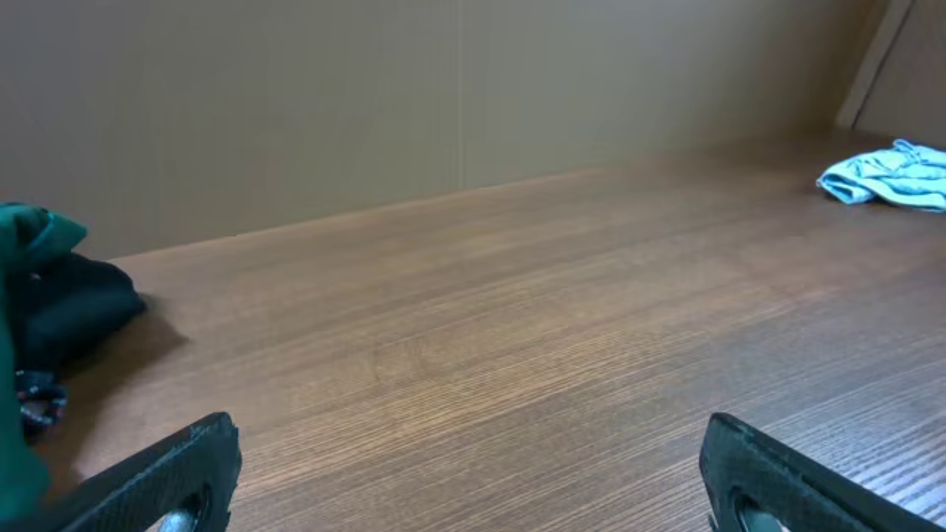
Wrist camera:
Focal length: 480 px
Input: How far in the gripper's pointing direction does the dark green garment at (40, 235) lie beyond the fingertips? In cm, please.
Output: 25
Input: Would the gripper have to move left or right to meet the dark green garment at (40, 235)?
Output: left
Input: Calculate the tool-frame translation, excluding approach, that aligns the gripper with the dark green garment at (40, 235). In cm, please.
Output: 32 to the left / 6 down
